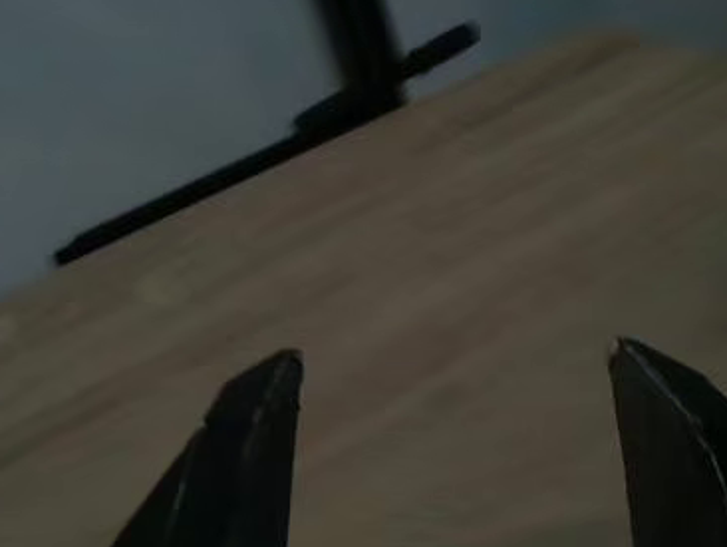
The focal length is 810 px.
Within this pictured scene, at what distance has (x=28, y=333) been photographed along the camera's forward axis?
43.2cm

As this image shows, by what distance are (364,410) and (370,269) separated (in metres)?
0.10

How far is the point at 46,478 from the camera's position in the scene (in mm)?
338

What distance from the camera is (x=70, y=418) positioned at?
36.6 cm

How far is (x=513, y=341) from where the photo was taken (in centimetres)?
33.3

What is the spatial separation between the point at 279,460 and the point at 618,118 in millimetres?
424

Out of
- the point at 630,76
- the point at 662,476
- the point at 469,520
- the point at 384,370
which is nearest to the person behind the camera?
the point at 662,476

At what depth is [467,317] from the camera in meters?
0.35

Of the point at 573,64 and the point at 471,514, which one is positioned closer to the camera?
the point at 471,514

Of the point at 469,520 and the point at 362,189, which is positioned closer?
the point at 469,520

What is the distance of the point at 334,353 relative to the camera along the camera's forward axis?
35.7 cm

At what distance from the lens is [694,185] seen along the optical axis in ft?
1.29

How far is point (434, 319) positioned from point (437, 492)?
9.7 cm

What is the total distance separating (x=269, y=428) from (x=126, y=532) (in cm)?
1.9

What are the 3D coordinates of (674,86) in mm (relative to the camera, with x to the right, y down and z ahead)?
(190, -114, 486)

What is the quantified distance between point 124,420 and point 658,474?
301 mm

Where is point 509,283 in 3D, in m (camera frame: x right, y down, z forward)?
(0.066, 0.004, 0.366)

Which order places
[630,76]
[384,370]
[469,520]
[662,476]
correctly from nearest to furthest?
1. [662,476]
2. [469,520]
3. [384,370]
4. [630,76]

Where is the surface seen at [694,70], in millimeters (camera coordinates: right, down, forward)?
(207, -127, 497)

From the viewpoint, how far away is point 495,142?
0.48 m

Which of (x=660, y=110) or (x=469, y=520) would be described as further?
(x=660, y=110)

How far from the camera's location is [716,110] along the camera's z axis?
0.45 metres
